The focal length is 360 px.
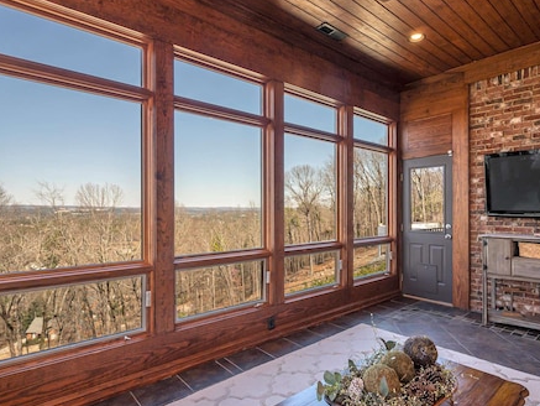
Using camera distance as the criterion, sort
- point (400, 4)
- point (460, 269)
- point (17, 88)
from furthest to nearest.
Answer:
point (460, 269)
point (400, 4)
point (17, 88)

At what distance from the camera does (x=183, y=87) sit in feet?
11.0

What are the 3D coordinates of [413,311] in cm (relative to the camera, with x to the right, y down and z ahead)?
(192, 145, 460)

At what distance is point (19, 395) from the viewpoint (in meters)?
2.48

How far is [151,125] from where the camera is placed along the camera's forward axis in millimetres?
3123

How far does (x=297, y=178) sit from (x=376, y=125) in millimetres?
1764

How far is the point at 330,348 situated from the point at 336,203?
6.19 feet

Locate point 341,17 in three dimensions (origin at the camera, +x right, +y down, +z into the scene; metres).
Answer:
(0.72, -1.83, 3.53)

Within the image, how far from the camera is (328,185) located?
15.2 feet

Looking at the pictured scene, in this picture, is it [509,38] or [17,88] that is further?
[509,38]

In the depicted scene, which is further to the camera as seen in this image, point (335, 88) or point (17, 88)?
point (335, 88)

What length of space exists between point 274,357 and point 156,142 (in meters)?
2.18

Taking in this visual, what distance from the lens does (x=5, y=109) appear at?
8.71ft

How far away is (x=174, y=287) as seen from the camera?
321cm

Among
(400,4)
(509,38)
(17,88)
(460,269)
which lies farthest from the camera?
(460,269)

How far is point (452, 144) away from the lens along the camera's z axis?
4725 mm

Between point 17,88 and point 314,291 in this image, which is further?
point 314,291

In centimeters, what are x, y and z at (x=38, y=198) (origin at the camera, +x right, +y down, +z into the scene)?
(-166, -3, 277)

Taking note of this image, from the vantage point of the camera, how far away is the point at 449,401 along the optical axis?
1531mm

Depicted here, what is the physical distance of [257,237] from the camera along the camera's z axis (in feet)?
12.8

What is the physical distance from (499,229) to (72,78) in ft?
15.6

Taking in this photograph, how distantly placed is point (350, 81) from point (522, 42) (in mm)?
1987

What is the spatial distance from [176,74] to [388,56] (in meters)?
2.61
